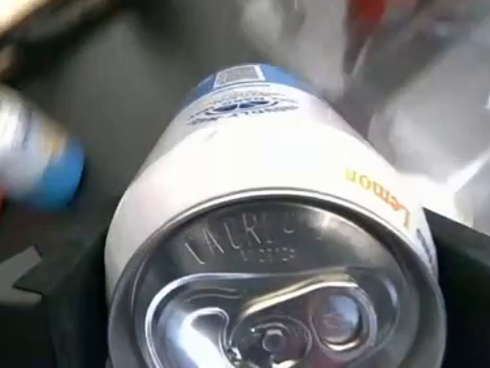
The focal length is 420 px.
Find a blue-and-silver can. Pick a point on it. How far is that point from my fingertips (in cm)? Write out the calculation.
Where the fingertips would meet: at (258, 207), depth ~ 10.9 cm
Blue-and-silver can: at (277, 251), depth ~ 7.0 cm
Forward = object depth - fingertip depth = 7.0 - 10.9 = -3.9 cm
Right of the fingertips ~ 0.0 cm
Down from the fingertips ~ 0.1 cm
Distance = sqrt(forward**2 + right**2 + down**2) = sqrt((-3.9)**2 + 0.0**2 + 0.1**2) = 3.9 cm
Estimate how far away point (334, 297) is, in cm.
7.1
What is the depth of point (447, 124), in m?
0.361
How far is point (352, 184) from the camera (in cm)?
7.0
